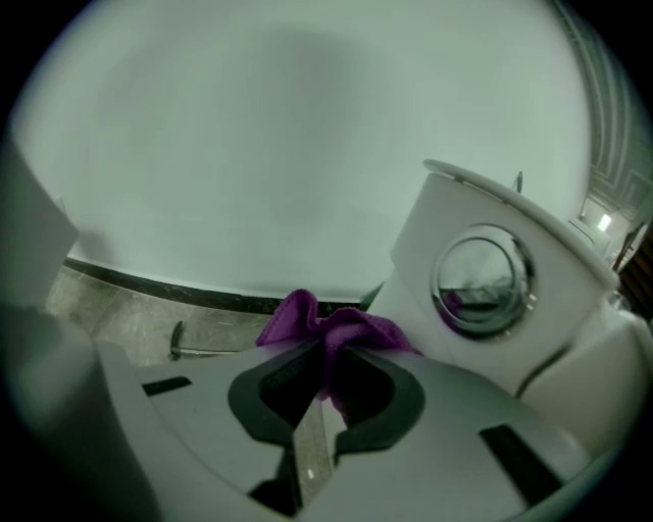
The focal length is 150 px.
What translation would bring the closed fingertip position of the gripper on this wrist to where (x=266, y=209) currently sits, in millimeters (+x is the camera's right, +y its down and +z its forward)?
(-132, -169, 222)

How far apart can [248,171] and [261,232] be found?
0.470 ft

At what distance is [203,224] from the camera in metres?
0.314

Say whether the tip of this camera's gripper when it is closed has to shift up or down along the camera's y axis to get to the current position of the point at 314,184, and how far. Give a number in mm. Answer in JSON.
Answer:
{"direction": "up", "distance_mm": 219}

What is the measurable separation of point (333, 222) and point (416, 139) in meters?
0.289

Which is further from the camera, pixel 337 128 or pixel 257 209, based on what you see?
pixel 257 209

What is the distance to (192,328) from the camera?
0.386 m

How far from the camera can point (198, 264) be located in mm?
369

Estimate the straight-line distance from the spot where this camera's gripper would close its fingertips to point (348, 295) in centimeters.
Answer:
43.7

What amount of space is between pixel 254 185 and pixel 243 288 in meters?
0.309

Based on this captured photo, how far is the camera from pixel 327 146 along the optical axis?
27.3 cm

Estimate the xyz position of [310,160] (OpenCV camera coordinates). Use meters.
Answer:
(-0.036, -0.206, 0.286)

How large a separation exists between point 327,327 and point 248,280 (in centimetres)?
39.9

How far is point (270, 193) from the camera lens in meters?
0.309

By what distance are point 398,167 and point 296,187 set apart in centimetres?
24.2

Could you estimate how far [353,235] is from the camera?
40.2 cm

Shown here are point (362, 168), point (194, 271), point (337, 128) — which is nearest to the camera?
point (337, 128)

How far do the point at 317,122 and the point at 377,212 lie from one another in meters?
0.245

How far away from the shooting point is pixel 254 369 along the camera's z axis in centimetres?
5.6

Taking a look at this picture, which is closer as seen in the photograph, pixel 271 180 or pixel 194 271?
pixel 271 180

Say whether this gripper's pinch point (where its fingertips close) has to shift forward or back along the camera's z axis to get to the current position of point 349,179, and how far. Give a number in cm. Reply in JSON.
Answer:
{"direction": "forward", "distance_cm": 21.4}

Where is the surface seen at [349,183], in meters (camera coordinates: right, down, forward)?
(0.048, -0.174, 0.324)

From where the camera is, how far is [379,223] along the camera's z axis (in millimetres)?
394

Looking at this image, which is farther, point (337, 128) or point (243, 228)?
point (243, 228)

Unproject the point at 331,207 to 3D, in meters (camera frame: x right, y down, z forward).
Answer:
(0.007, -0.124, 0.351)

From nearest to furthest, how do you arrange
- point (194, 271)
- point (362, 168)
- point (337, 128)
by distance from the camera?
point (337, 128) → point (362, 168) → point (194, 271)

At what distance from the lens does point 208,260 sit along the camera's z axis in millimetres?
369
